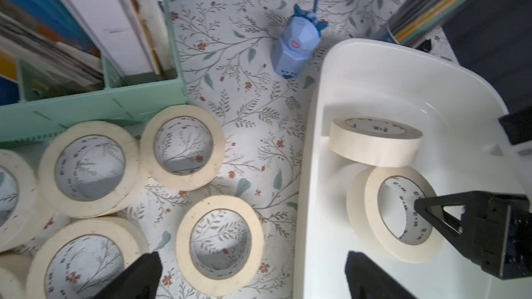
How far do the arm's fingertips sit from the art tape roll at x=381, y=142?
Answer: Roughly 224 millimeters.
